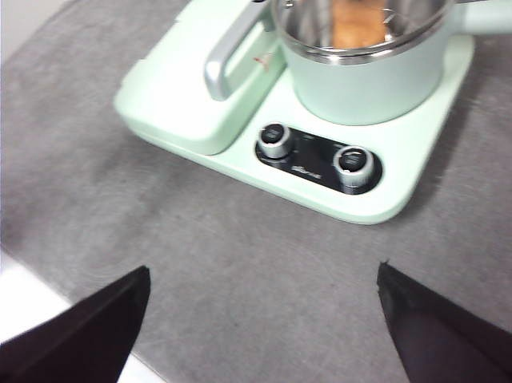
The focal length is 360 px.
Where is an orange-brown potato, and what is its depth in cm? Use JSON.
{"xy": [358, 24], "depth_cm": 31.9}
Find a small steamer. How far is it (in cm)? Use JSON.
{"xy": [368, 84], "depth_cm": 31.7}
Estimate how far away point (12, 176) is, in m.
0.564
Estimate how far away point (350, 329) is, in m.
0.325
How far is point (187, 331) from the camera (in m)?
0.365
